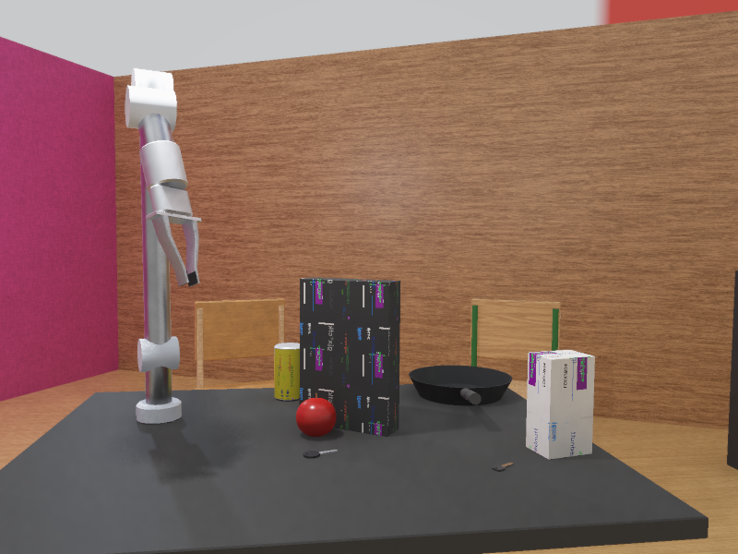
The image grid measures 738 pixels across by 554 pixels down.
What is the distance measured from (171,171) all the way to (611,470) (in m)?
0.831

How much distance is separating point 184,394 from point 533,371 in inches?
31.58

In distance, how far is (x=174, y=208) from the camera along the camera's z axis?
3.059 ft

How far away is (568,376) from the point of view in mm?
998

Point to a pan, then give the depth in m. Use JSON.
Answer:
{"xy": [460, 380], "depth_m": 1.510}

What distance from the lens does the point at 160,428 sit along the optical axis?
1.140 meters

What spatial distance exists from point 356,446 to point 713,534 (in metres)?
2.016

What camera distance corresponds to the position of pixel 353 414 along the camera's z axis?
1.133 meters

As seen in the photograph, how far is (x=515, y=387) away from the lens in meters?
2.794

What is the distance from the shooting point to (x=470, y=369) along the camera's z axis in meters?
1.517

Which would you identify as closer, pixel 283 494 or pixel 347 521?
pixel 347 521

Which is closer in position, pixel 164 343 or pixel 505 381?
pixel 164 343

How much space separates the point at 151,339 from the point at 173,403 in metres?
0.135

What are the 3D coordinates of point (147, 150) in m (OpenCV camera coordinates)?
(-0.343, -0.195, 0.934)

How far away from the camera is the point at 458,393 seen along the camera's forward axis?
130.4 centimetres

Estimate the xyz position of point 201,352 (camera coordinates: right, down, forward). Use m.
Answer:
(-0.756, 0.339, 2.724)

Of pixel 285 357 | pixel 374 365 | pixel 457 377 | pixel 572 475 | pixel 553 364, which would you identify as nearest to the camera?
pixel 572 475

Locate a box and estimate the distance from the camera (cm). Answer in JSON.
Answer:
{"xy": [351, 350], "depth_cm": 112.8}

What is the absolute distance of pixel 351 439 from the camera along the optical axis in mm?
1086

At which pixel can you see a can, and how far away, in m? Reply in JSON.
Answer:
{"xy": [287, 371], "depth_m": 1.334}
